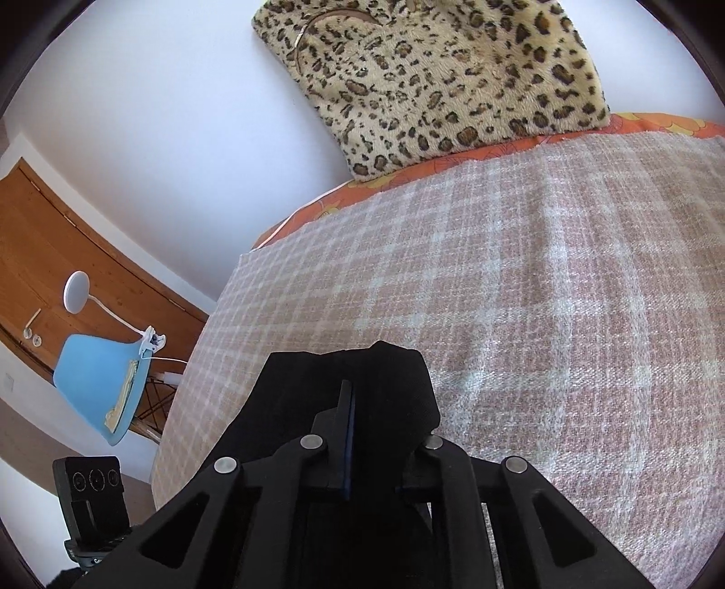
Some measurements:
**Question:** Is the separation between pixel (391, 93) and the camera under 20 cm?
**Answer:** No

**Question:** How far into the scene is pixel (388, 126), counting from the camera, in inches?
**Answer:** Maybe 11.7 in.

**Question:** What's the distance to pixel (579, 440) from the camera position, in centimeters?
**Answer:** Looks like 8.8 cm.

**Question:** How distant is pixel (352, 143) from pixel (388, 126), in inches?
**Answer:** The distance is about 2.5 in.

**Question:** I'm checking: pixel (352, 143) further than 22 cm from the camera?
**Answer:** Yes

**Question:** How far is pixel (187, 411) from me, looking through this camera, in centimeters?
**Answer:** It's about 37.1 cm away.

